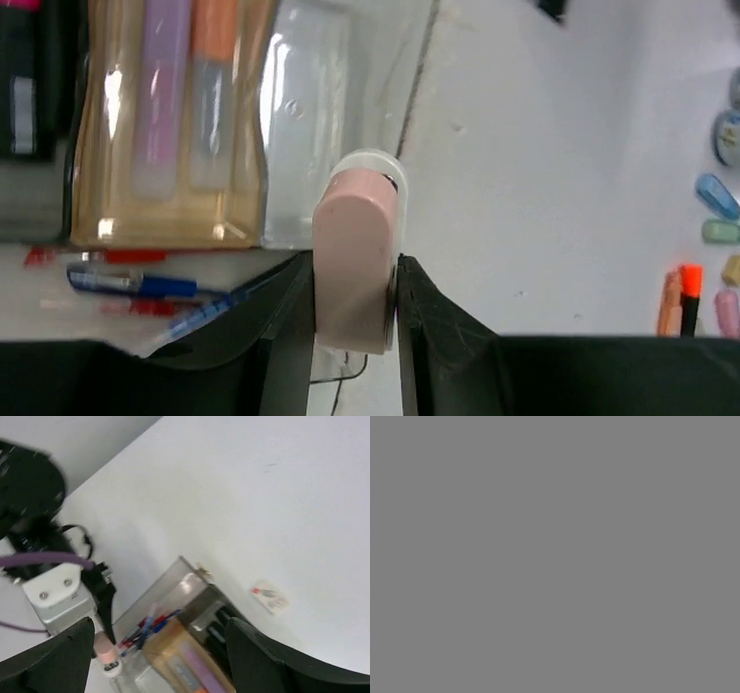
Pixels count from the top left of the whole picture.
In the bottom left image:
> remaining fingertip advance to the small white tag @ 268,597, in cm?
18.7
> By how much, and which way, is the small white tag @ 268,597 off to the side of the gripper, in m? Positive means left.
-0.173
